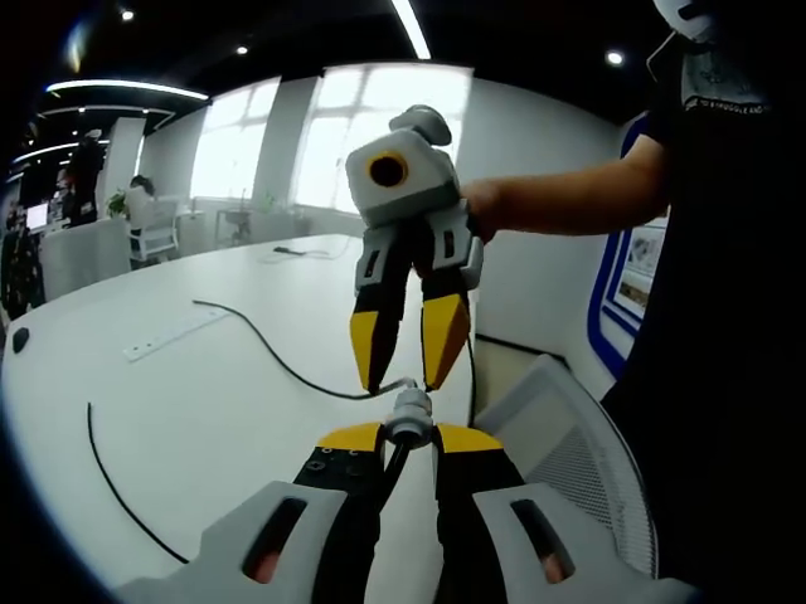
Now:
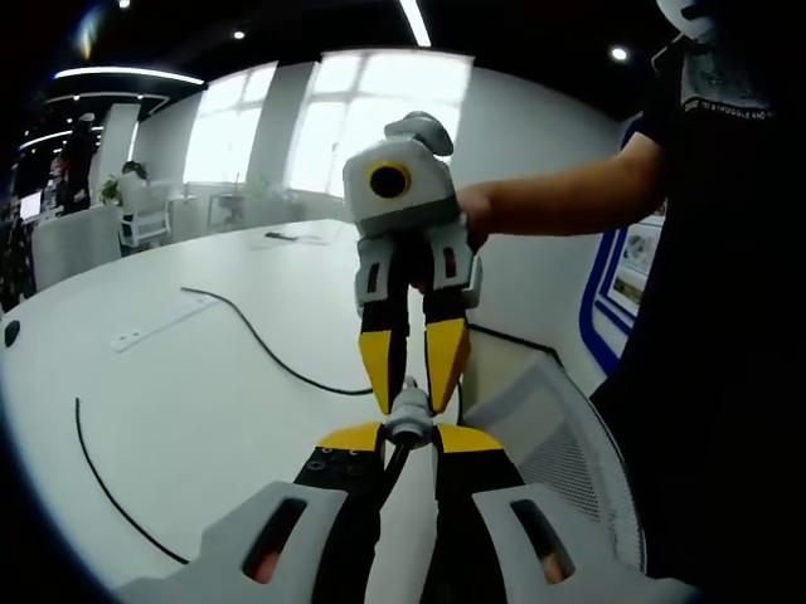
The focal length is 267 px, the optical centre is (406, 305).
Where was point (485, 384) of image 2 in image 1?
[494, 390]
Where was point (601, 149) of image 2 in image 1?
[602, 154]
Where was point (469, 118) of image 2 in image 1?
[470, 129]
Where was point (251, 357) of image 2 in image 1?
[261, 368]
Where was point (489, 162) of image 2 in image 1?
[492, 172]
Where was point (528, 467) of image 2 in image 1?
[538, 473]
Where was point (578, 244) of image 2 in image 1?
[584, 249]
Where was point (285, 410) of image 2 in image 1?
[295, 418]
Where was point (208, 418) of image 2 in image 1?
[218, 425]
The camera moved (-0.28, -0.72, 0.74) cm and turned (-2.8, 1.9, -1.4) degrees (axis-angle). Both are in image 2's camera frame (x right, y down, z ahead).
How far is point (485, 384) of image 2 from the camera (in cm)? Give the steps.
Same point in image 1: (494, 390)
Lens distortion: small
Without the rotation = (494, 390) rotated by (2.8, -1.9, 1.4) degrees = (481, 377)
Parallax in y = 377 − 384 = -7 px, too small to triangulate
Depth by eye ≈ 190.7 cm
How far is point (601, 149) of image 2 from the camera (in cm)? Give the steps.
Same point in image 1: (602, 154)
Lens distortion: too large to triangulate
Depth by eye ≈ 171.7 cm
